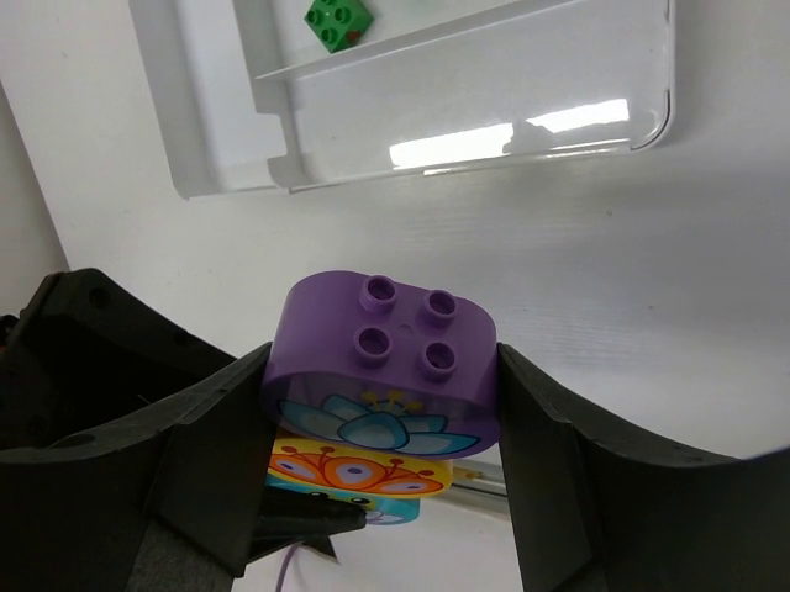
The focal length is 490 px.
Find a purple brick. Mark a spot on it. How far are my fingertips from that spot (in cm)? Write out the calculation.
Where the fingertips would meet: pixel (386, 354), depth: about 14.9 cm
Purple brick: pixel (383, 364), depth: about 11.0 cm
Ahead = object depth - fingertip depth = 11.0 - 14.9 = -3.9 cm
Right of the fingertips: about 0.1 cm
Down from the fingertips: about -0.3 cm
Distance = sqrt(ahead^2 + right^2 + down^2) = sqrt((-3.9)^2 + 0.1^2 + (-0.3)^2) = 3.9 cm
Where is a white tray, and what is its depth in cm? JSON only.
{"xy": [453, 85], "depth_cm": 30.6}
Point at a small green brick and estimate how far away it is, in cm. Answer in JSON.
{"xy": [338, 24], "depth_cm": 31.1}
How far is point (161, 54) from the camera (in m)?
0.395
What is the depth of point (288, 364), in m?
0.112
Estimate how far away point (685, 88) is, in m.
0.248
